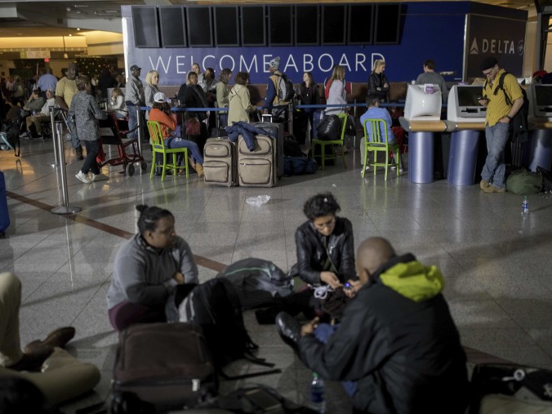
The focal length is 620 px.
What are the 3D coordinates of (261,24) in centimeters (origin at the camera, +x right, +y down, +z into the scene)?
(-36, -459, 1555)

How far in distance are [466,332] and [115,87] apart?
14097mm

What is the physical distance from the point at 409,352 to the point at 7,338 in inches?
86.0

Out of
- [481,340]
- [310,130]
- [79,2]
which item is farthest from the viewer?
[79,2]

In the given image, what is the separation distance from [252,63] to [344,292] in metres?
12.7

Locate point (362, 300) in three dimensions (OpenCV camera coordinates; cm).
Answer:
(38, 40, 267)

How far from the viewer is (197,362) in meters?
3.04

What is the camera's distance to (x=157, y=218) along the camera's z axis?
12.2 ft

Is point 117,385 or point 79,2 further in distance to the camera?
point 79,2

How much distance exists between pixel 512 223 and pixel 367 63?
986cm

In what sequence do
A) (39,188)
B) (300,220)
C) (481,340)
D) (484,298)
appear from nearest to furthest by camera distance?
(481,340), (484,298), (300,220), (39,188)

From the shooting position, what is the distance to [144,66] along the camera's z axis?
1595 cm

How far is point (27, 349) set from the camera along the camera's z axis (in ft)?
12.6

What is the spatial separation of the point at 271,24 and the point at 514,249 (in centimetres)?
1101

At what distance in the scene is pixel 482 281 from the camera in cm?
515

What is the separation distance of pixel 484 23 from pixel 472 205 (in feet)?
34.0

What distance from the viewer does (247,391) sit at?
2.85 m

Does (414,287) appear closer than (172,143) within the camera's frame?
Yes

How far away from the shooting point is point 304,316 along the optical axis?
439 cm

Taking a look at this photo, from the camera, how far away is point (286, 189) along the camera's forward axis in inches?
357

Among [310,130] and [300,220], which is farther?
[310,130]

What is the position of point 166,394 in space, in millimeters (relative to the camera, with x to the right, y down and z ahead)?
(-512, 881, 2896)

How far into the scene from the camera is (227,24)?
51.0 ft
